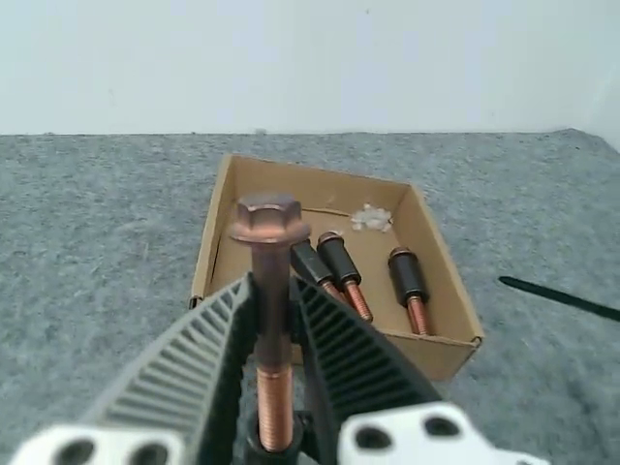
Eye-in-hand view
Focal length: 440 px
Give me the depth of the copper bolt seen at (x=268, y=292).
11.5 centimetres.
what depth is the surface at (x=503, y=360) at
27.3 centimetres.
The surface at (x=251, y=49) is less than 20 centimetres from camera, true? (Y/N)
N.
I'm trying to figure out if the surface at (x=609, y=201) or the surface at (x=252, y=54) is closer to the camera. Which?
The surface at (x=252, y=54).
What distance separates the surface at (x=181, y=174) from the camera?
37.3 centimetres.
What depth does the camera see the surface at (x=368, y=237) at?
34.3 centimetres.
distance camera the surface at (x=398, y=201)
35.6 centimetres.
